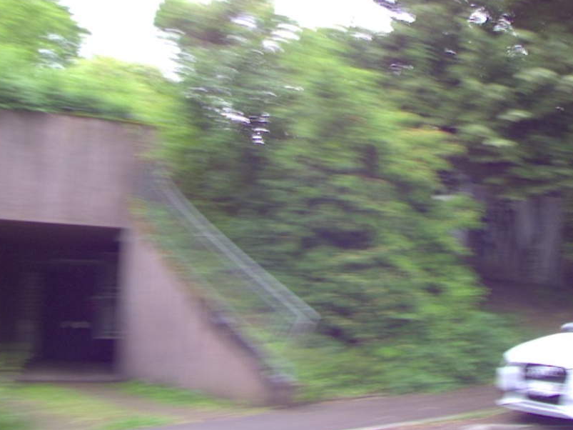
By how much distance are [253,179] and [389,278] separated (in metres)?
4.68

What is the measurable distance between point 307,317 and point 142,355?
457 centimetres

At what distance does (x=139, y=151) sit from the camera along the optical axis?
16.9 m

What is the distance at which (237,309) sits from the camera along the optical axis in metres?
11.3

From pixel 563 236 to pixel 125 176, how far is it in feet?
43.3

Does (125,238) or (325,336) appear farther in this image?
(125,238)

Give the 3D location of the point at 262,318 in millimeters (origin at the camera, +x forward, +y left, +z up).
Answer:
(11448, 391, -1629)

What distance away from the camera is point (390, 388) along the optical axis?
966 centimetres

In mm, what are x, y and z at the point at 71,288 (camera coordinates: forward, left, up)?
(21802, 6536, -2152)

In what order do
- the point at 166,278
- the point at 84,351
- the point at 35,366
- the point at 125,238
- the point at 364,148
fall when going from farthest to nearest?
the point at 84,351 > the point at 35,366 > the point at 125,238 > the point at 166,278 > the point at 364,148

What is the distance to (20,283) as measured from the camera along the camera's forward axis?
21.7 meters

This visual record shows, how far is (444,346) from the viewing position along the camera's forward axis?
10.2 meters

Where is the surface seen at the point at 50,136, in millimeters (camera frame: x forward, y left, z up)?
(16315, 5257, 1668)

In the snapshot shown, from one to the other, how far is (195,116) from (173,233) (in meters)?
2.81

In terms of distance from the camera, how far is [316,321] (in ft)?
34.9

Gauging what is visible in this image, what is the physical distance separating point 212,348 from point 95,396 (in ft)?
8.21

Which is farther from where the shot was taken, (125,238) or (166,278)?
(125,238)

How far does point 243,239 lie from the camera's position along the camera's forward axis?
1295 centimetres

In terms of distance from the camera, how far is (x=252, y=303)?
38.4 ft

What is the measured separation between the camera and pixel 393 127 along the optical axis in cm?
1127

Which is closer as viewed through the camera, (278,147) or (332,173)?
(332,173)

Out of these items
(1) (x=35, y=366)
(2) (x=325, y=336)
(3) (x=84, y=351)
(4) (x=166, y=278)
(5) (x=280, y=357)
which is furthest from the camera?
(3) (x=84, y=351)

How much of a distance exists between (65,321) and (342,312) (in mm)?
13659
